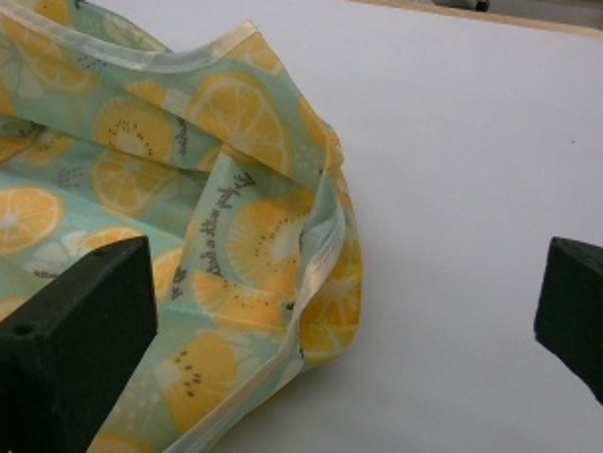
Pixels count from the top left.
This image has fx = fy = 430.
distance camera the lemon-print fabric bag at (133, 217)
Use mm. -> 212
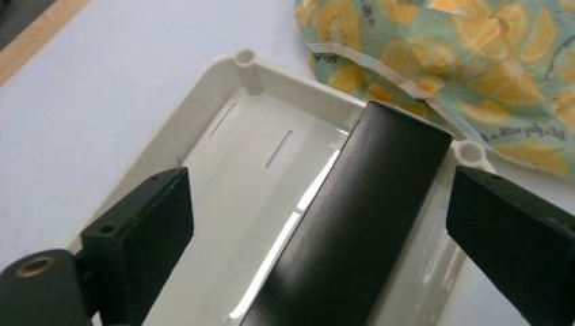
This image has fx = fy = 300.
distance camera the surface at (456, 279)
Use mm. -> 150
